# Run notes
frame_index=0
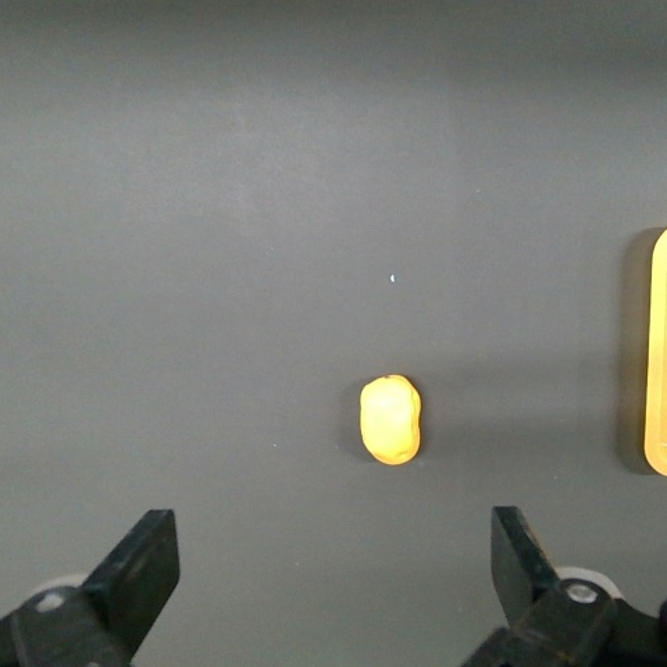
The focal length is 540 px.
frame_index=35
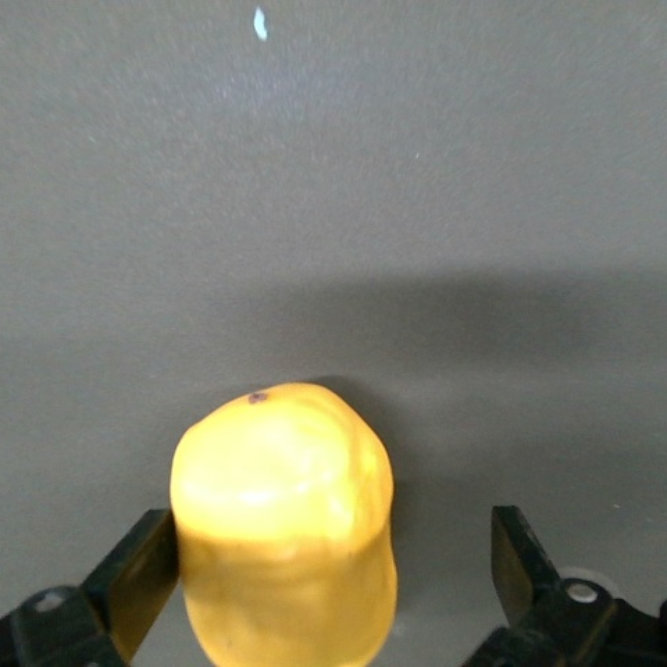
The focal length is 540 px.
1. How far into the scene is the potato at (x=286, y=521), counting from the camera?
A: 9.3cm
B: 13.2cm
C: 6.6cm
B: 13.2cm
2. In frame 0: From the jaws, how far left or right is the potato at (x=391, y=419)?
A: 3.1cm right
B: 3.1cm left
A: 3.1cm right
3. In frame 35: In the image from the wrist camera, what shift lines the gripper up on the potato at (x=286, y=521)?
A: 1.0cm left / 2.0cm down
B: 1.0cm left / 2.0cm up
B: 1.0cm left / 2.0cm up
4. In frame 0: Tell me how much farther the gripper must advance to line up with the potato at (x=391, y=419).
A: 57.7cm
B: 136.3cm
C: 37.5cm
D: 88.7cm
C: 37.5cm
